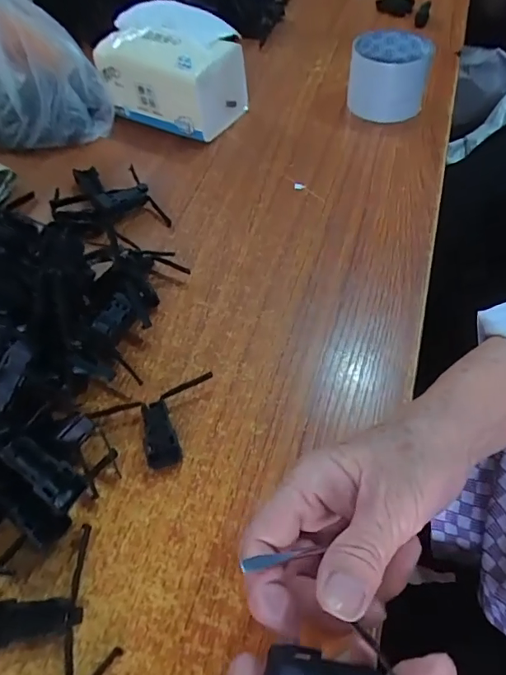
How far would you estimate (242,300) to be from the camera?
372 mm

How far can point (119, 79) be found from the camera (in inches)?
19.43

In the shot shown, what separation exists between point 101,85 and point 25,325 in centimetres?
32.8

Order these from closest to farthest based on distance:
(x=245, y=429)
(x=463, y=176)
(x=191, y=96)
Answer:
(x=245, y=429), (x=191, y=96), (x=463, y=176)

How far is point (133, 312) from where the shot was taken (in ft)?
1.11

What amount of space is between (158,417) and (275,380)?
0.276 feet

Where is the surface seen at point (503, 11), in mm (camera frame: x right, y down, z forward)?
(391, -507, 717)

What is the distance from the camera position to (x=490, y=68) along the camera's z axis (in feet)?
2.49

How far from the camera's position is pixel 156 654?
0.23 meters

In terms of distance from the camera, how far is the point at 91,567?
261 millimetres

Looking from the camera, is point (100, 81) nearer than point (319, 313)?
No

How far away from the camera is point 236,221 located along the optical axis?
1.411 feet

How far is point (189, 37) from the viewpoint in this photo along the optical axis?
0.47 metres

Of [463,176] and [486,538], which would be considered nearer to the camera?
[486,538]

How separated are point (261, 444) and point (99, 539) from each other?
0.11 m

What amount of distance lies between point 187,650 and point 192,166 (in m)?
0.41

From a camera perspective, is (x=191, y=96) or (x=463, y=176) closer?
(x=191, y=96)

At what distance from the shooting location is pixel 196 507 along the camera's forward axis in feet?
0.91

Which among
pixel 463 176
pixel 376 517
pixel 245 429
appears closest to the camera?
pixel 376 517

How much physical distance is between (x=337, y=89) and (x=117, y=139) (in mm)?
270

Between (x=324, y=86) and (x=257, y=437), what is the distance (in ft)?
1.50

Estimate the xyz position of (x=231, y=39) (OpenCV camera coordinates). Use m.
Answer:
(-0.022, -0.306, 0.489)

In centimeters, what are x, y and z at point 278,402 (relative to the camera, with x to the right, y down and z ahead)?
(1.8, 4.5, 31.6)
